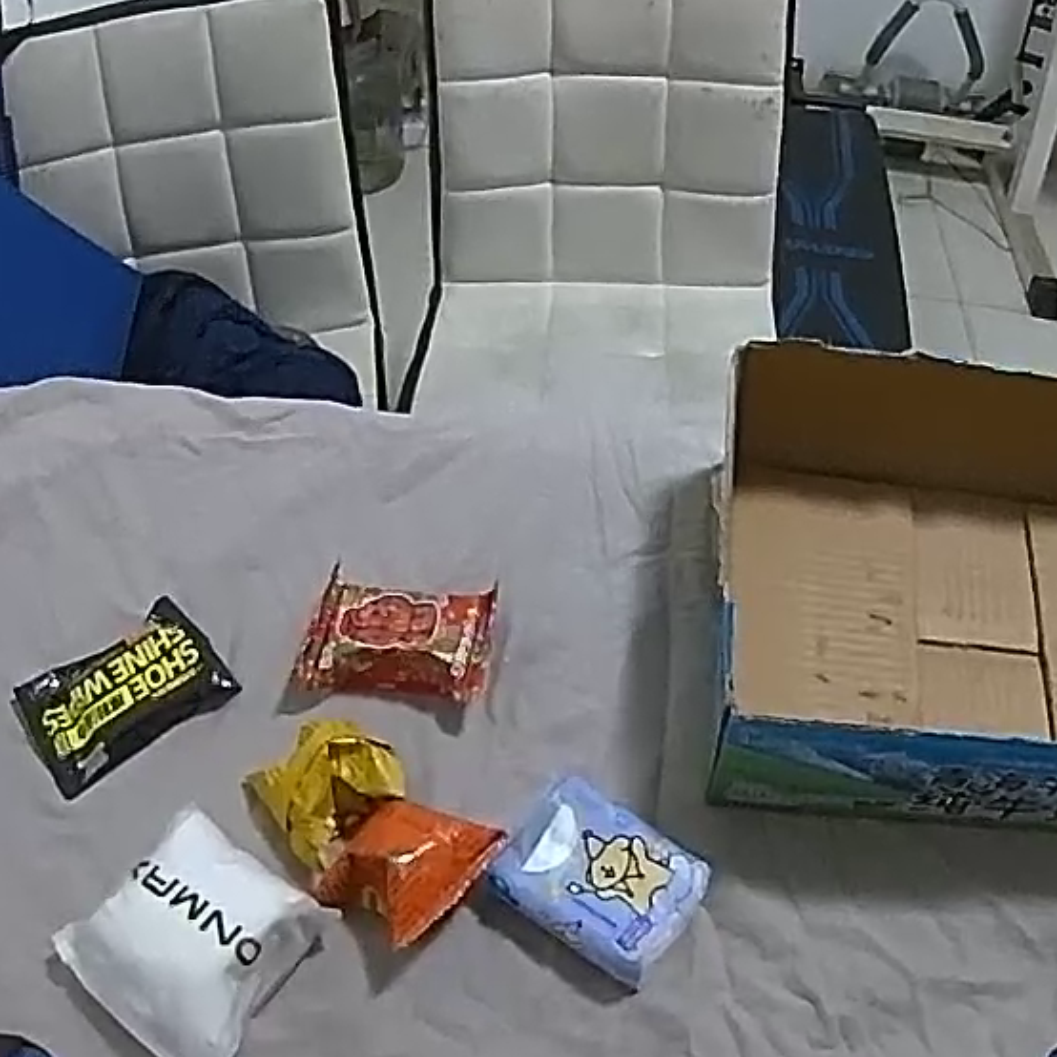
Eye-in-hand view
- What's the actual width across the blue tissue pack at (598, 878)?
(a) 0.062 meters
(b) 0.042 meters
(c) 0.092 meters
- c
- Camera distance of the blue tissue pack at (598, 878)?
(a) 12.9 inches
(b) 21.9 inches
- b
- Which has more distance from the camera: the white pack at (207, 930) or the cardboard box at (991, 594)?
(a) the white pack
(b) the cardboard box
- b
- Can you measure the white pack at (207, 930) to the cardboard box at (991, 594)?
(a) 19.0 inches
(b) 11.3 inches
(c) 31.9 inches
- a
